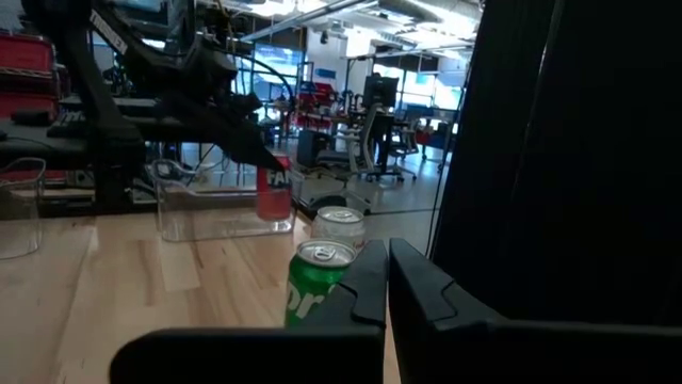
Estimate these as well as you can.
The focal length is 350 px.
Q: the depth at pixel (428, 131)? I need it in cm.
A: 478.2
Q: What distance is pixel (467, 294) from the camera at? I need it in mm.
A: 68
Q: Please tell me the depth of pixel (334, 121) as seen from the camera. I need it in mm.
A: 4338
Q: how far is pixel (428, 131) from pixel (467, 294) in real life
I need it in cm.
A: 493.3
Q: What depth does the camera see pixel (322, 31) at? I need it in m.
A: 4.939
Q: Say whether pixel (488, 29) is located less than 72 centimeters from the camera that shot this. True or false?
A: false
